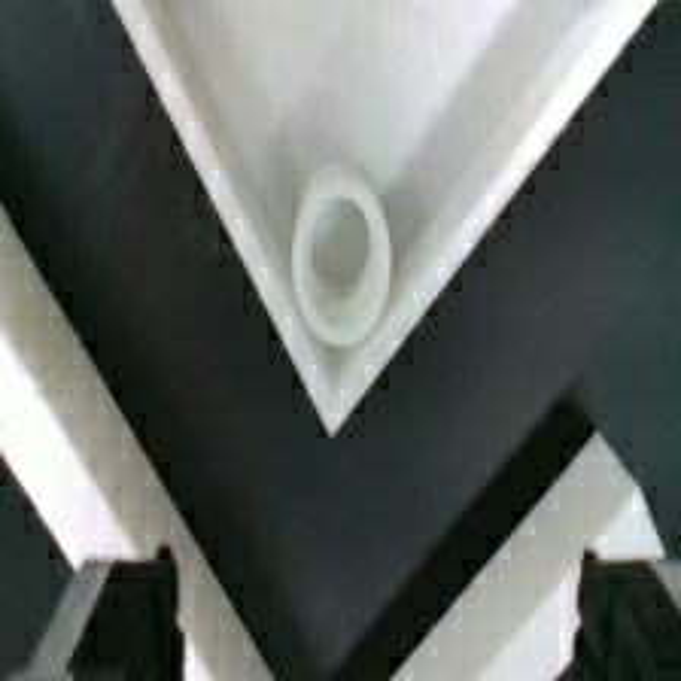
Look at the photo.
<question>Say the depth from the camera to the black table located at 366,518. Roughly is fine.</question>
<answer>Approximately 20 cm</answer>
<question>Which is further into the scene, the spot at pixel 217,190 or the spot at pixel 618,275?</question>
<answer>The spot at pixel 618,275</answer>
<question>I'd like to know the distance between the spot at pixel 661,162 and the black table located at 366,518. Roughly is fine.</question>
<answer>Approximately 14 cm</answer>
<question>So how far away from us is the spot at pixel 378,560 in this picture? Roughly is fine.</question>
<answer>Approximately 21 cm</answer>
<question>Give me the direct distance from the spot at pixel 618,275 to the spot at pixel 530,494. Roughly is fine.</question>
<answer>Approximately 6 cm</answer>
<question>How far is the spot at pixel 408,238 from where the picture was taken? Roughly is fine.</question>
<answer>Approximately 18 cm</answer>
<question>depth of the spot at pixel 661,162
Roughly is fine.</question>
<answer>Approximately 18 cm</answer>
